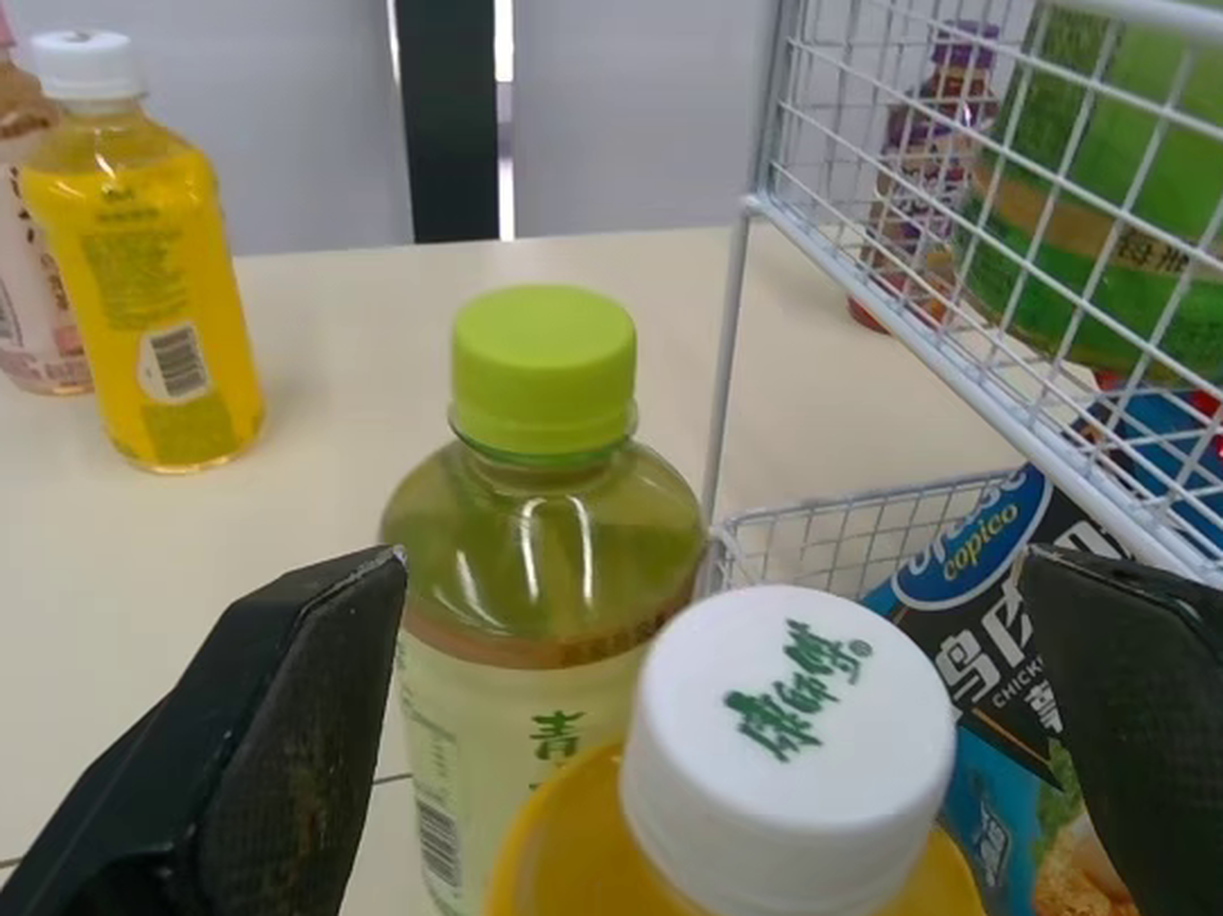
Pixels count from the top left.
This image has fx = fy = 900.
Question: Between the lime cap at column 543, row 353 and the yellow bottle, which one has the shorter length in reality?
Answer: lime cap

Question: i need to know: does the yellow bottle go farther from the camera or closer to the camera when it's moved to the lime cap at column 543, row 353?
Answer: closer

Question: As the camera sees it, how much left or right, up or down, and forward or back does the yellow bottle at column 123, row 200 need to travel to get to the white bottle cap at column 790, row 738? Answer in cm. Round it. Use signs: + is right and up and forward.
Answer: [19, -12, -22]

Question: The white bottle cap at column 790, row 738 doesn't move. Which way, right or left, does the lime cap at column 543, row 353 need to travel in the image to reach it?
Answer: right

